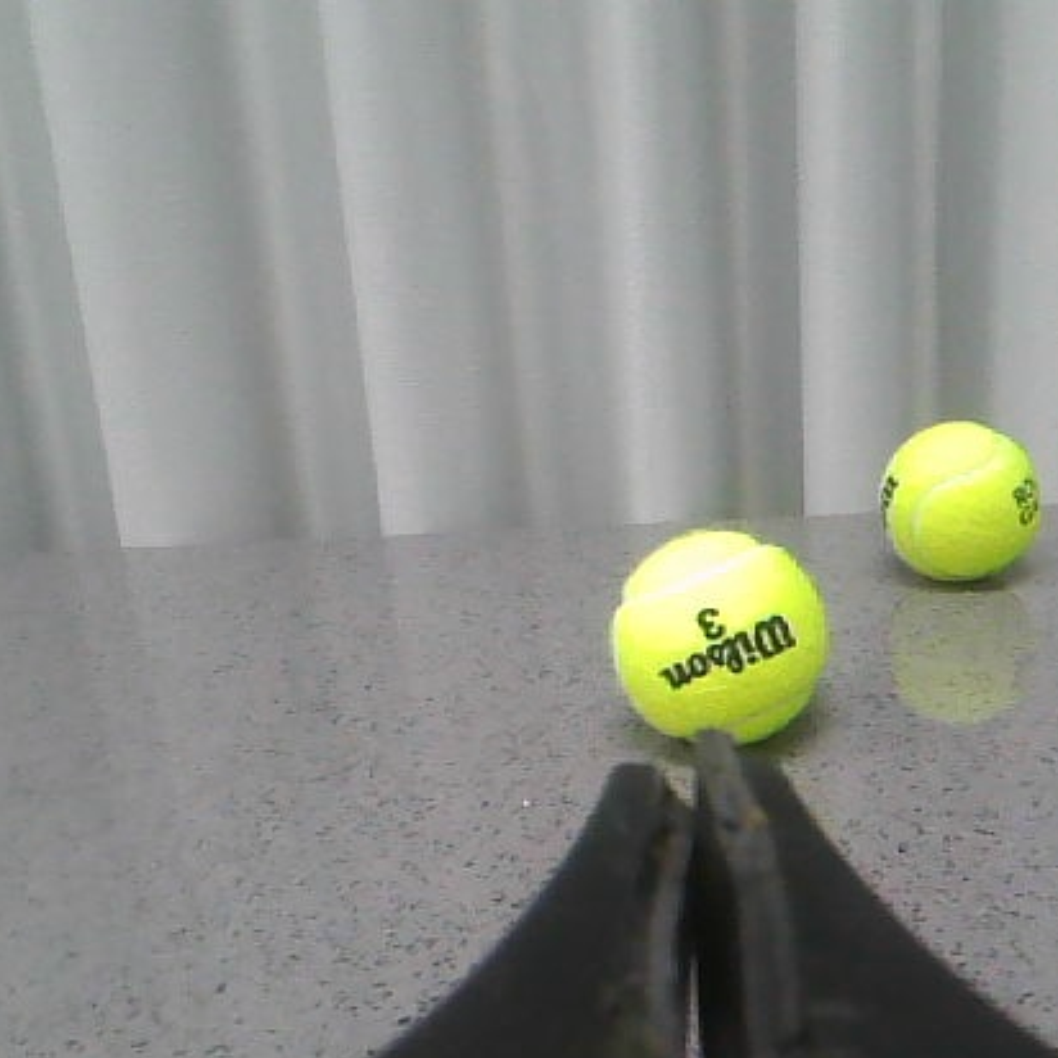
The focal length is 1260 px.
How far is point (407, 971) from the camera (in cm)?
29.7
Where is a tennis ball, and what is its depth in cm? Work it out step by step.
Position in the image: (722, 620)
Edges: (611, 626), (826, 643)
Apparent size = √((826 − 611)² + (643 − 626)²) = 216 px
True size ≈ 6.7 cm
Distance from the camera = focal length × true size ÷ apparent size = 1260 × 6.7 ÷ 216 = 39.1 cm
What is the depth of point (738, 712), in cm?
37.7
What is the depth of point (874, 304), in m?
0.640
